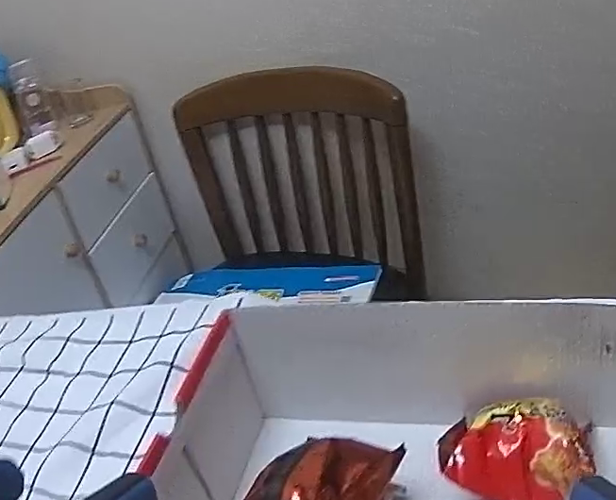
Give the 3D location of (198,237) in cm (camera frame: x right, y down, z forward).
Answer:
(-22.2, -2.8, 141.7)

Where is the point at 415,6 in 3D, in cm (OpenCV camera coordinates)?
(16.8, -39.9, 108.7)

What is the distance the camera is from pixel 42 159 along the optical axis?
1.098m

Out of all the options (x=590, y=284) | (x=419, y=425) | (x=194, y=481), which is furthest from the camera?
(x=590, y=284)

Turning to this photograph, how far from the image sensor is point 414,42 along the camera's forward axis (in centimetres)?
112.2

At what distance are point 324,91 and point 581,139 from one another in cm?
45.0

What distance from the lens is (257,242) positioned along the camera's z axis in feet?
4.491

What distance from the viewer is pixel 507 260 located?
130.8cm

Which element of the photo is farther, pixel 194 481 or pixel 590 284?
pixel 590 284

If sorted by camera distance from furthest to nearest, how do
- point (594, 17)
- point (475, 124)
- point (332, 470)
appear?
point (475, 124) → point (594, 17) → point (332, 470)

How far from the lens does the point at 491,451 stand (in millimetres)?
382

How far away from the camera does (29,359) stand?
665mm

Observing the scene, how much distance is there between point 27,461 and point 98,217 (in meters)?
0.652

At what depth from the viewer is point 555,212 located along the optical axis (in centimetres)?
123.5

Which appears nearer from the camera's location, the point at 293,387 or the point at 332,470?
the point at 332,470

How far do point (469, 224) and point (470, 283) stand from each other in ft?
0.443

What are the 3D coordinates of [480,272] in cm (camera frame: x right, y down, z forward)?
(33.3, 4.1, 133.4)

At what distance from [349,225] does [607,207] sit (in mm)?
475

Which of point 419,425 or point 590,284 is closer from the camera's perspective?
point 419,425

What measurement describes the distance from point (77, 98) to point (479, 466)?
1.097 m

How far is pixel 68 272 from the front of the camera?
104.5 cm

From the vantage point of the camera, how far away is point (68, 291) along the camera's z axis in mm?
1038

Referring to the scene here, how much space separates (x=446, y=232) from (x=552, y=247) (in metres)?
0.205
